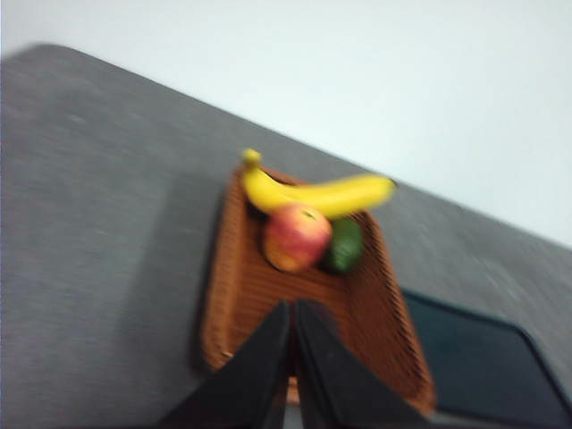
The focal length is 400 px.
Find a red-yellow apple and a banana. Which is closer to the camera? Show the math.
Red-yellow apple: at (298, 231), depth ≈ 41.3 cm
Banana: at (338, 198), depth ≈ 48.1 cm
Depths: 41.3 < 48.1
Closer to the camera: red-yellow apple
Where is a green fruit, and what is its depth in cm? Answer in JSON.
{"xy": [344, 252], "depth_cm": 45.2}
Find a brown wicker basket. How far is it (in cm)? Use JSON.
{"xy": [364, 298], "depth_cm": 44.1}
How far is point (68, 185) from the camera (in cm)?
42.1
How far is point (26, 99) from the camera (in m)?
0.50
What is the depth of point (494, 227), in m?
0.89
